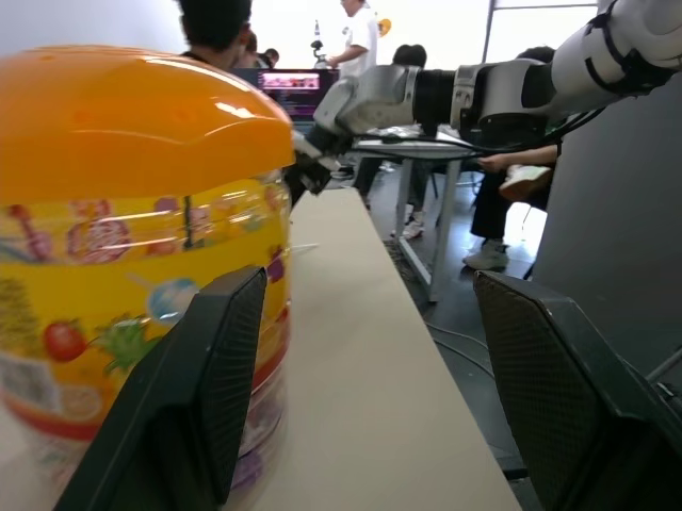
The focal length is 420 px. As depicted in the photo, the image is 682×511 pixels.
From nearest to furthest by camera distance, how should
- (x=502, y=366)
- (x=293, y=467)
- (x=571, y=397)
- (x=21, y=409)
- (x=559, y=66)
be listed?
(x=571, y=397), (x=502, y=366), (x=21, y=409), (x=293, y=467), (x=559, y=66)

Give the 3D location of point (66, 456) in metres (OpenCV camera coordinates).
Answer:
(-0.110, 0.080, 0.166)

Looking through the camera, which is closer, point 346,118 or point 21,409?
point 21,409

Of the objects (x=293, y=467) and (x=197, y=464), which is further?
(x=293, y=467)

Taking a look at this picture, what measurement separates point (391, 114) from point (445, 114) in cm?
5.5

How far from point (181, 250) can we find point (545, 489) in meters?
0.12

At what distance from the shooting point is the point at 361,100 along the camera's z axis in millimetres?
434

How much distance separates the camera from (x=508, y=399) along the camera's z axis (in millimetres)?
83

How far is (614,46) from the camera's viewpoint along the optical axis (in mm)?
313

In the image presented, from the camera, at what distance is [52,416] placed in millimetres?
153

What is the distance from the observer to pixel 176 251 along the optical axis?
5.43 inches

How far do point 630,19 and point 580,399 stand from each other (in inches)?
13.87

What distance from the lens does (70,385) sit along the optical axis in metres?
0.15

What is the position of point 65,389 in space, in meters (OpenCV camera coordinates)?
(-0.097, 0.047, 0.146)

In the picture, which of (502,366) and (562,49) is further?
(562,49)

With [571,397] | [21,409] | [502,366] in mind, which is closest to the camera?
[571,397]

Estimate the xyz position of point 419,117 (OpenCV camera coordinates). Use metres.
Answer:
(0.079, -0.140, 0.421)

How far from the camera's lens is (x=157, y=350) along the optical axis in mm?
66

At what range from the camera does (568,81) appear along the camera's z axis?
0.35 m

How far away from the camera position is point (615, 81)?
324 mm

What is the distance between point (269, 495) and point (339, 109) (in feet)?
1.24

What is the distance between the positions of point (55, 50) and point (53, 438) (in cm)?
14.2
